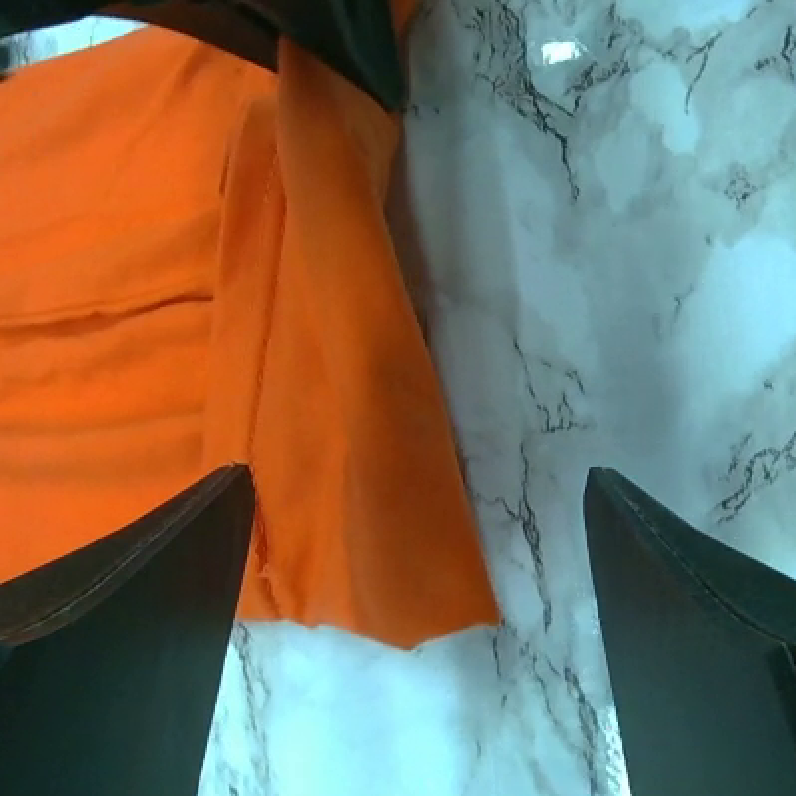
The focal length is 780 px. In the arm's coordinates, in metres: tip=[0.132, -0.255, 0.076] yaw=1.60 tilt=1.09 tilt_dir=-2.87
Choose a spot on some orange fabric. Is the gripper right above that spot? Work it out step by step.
Orange fabric: pixel (164, 300)
Going straight down, the gripper lands at: (528, 495)
Error right in the picture: about -0.116 m
Error up in the picture: about 0.062 m
Picture right, in the arm's axes = (cos(yaw), sin(yaw)) = (cos(1.60), sin(1.60)) = (-0.029, 1.000)
Picture up, in the arm's axes = (-sin(yaw), cos(yaw)) = (-1.000, -0.029)
Move = error right * picture right + error up * picture up = -0.116 * (-0.029, 1.000) + 0.062 * (-1.000, -0.029) = (-0.059, -0.118) m
Target = tip + move = (0.132, -0.255) + (-0.059, -0.118) = (0.073, -0.373) m
Distance to move = sqrt((-0.059)^2 + (-0.118)^2) = 0.132 m
Lined up (within 0.02 m)? 0.132 >= 0.02, so no
